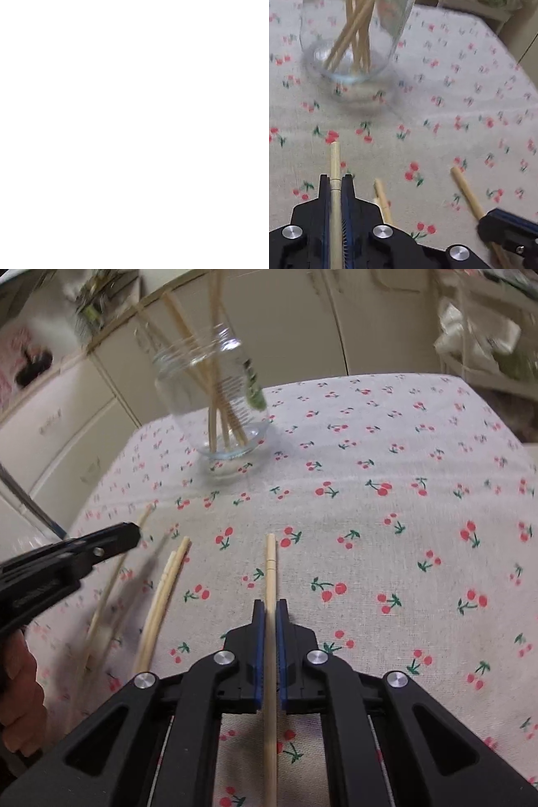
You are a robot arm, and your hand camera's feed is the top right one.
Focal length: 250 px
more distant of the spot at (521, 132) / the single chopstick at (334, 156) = The spot at (521, 132)
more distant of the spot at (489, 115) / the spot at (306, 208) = The spot at (489, 115)
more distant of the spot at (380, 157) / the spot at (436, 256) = The spot at (380, 157)
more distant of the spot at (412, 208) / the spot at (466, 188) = The spot at (466, 188)
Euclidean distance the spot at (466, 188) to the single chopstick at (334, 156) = 107mm
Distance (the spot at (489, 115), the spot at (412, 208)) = 144mm
